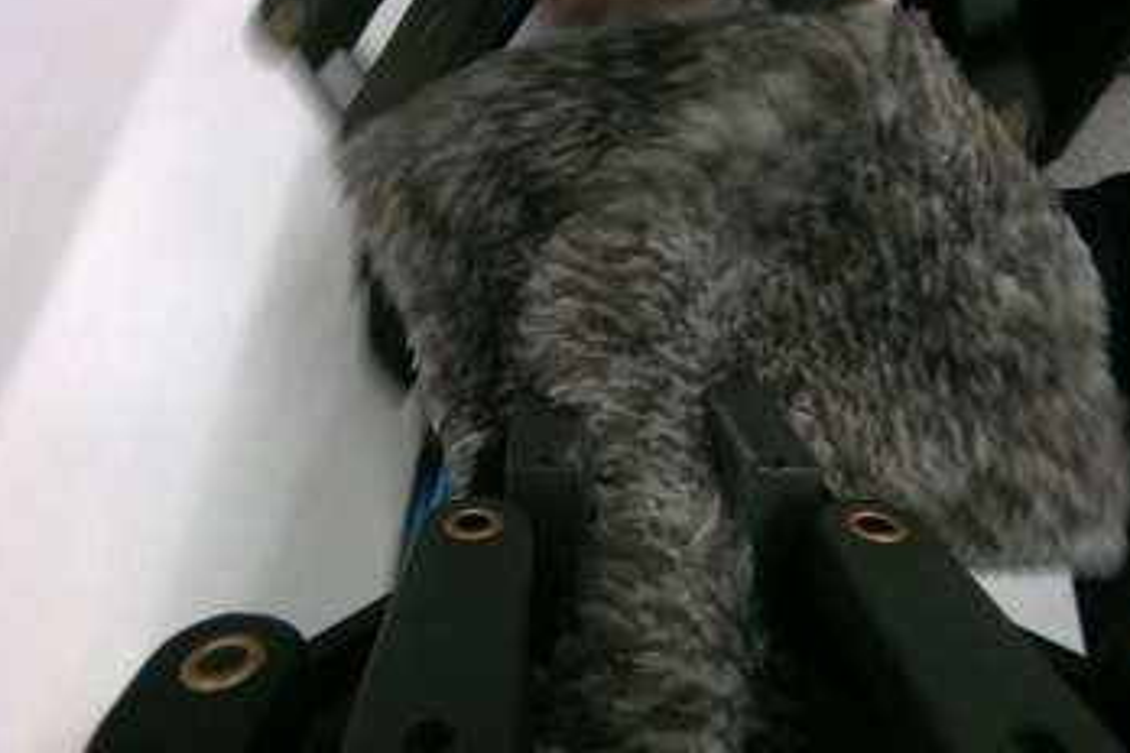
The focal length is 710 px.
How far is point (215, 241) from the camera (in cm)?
17.1
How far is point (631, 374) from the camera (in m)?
0.089
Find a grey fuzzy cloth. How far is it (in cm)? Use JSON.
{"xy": [680, 202], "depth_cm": 8.9}
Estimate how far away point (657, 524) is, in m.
0.080
